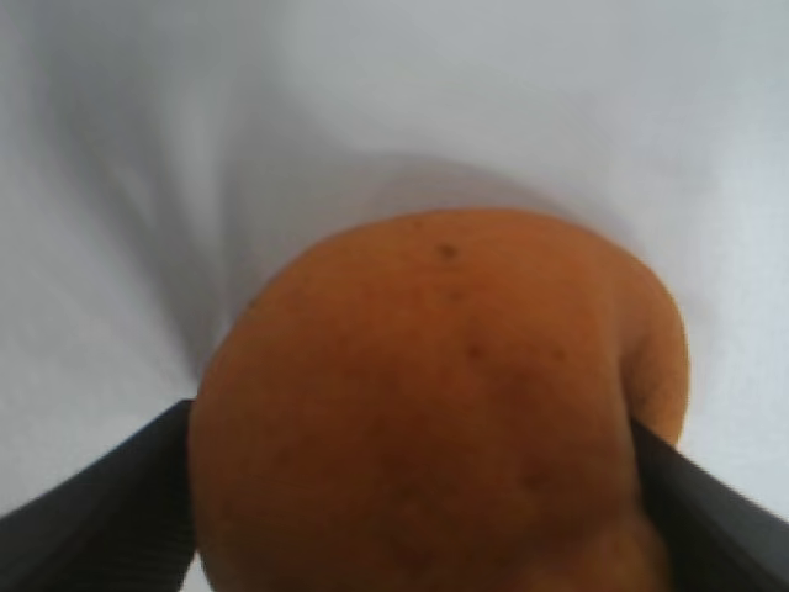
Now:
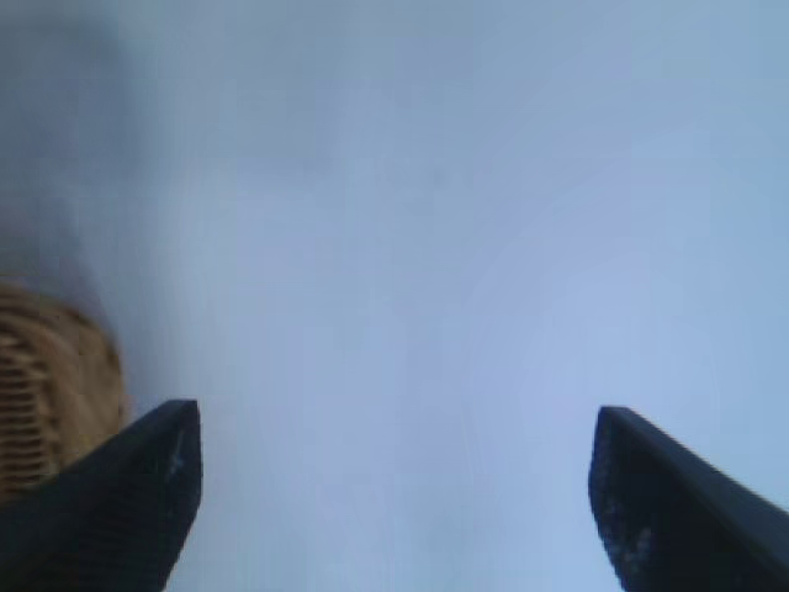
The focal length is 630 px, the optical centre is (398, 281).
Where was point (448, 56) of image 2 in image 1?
out of view
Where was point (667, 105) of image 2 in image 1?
out of view
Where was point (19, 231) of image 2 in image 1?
out of view
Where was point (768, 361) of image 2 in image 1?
out of view
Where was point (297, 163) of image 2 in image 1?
out of view
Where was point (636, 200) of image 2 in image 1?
out of view
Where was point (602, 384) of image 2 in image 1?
out of view
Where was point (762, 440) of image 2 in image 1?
out of view
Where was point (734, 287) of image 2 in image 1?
out of view
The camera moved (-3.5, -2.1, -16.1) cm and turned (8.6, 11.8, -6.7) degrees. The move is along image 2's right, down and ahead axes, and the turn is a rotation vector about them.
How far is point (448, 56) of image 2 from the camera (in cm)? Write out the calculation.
Match in image 1: out of view, so can't triangulate
Depth ≈ 26.8 cm
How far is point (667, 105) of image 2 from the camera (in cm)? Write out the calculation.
Match in image 1: out of view, so can't triangulate
Depth ≈ 27.9 cm
